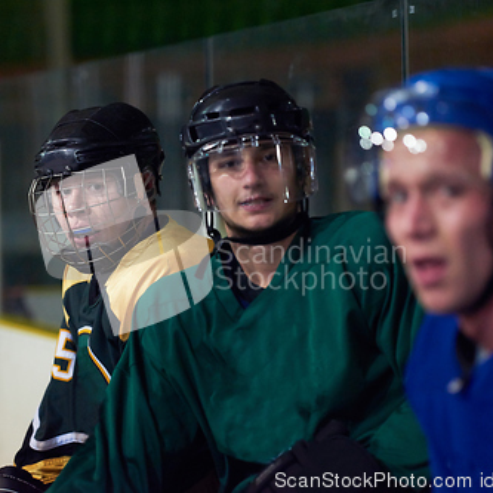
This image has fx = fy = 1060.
How wide does the black hockey helmet at [88, 190] measure? Reply in plain English.
The real-world width of the black hockey helmet at [88, 190] is close to 0.24 metres.
I need the length of the black hockey helmet at [88, 190]. Reply in plain English.
The overall length of the black hockey helmet at [88, 190] works out to 0.36 metres.
How long does the protective glass at [255, 165] measure from end to end? Reply in plain English.
At full length, the protective glass at [255, 165] measures close to 0.21 metres.
